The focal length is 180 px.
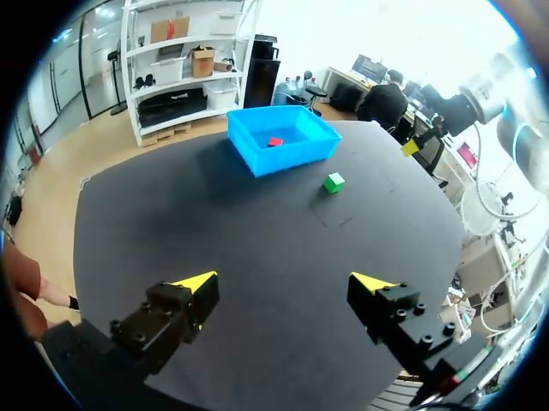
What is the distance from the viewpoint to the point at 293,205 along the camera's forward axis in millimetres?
333

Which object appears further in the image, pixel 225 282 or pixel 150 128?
pixel 150 128

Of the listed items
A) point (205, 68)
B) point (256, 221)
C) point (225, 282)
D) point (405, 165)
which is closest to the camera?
point (225, 282)

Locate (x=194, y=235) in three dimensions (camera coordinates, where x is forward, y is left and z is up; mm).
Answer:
(259, 139, -40)

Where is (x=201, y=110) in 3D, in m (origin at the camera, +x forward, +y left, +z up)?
(1.473, 0.815, 0.997)

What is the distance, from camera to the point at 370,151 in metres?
0.541

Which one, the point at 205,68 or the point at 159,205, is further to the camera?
the point at 205,68

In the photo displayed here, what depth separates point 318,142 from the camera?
14.19 inches

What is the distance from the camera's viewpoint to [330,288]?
258 millimetres

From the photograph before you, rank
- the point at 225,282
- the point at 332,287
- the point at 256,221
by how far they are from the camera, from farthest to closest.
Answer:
the point at 256,221 → the point at 332,287 → the point at 225,282

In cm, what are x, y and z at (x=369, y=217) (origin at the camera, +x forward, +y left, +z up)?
(36.0, -18.7, -1.8)

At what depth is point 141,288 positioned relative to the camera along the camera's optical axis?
18.7 cm

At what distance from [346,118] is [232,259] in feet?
9.364

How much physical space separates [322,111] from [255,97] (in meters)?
1.075

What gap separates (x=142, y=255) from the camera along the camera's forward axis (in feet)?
0.705

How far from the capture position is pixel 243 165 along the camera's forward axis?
366mm

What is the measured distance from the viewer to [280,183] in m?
0.357

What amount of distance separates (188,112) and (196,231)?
1.695m

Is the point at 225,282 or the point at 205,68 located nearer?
the point at 225,282

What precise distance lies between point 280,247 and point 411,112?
7.802 ft

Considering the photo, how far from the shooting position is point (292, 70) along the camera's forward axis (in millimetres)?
1806

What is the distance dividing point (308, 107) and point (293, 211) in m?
2.302

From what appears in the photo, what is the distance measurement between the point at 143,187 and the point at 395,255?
53.3 cm
